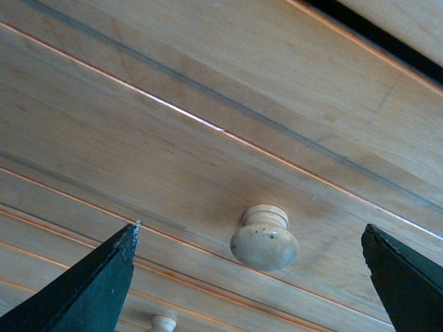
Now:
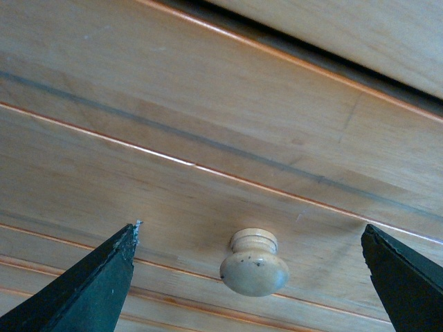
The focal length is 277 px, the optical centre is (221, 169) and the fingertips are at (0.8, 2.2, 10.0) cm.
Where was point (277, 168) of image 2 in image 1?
[303, 144]
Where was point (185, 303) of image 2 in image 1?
[183, 279]
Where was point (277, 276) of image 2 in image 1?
[288, 251]
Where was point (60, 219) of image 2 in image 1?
[77, 174]
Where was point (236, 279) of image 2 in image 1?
[247, 250]
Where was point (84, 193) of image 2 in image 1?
[107, 148]
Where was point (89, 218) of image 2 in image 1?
[106, 176]
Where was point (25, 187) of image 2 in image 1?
[49, 135]
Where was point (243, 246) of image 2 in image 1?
[257, 220]
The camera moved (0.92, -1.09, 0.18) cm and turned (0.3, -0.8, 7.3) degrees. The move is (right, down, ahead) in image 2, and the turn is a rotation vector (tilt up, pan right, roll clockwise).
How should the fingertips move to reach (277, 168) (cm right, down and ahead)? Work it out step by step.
Same point in image 1: (303, 144)
Lens distortion: small
Without the rotation = (303, 144) rotated by (-0.3, 0.8, -7.3) degrees = (303, 135)
Shift in y = 135 - 168 = -33 px
Pixels from centre = 135 - 169 = -34 px
Depth = (focal length · move down - pixels from centre · move ahead) / shift = (277 · (-1.09) - (-34) · 0.18) / (-33) = (-301.93 - (-6.12)) / (-33) = -295.81 / (-33) = 9.0 cm
Right of the camera = (x - centre x) · depth / focal length = (277 - 221) · 9.0 / 277 = 1.8 cm
Down from the camera = (y - centre y) · depth / focal length = (168 - 169) · 9.0 / 277 = 0.0 cm
Offset = (right, down, depth) - fingertips = (1.8, 0.0, 9.0) - (0.8, 2.2, 10.0) = (1.0, -2.2, -1.0) cm
Would the fingertips close on that exact spot? no
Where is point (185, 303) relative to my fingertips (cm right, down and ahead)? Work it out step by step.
Same point in image 1: (183, 279)
Lens distortion: small
Without the rotation = (183, 279) rotated by (-0.3, 0.8, -7.3) degrees = (201, 284)
Shift in y = 284 - 303 = -19 px
Pixels from centre = 284 - 169 = 115 px
Depth = (focal length · move down - pixels from centre · move ahead) / shift = (277 · (-1.09) - 115 · 0.18) / (-19) = (-301.93 - 20.7) / (-19) = -322.63 / (-19) = 17.0 cm
Right of the camera = (x - centre x) · depth / focal length = (185 - 221) · 17.0 / 277 = -2.2 cm
Down from the camera = (y - centre y) · depth / focal length = (303 - 169) · 17.0 / 277 = 8.2 cm
Offset = (right, down, depth) - fingertips = (-2.2, 8.2, 17.0) - (0.8, 2.2, 10.0) = (-3.0, 6.0, 7.0) cm
Would the fingertips close on that exact spot? no
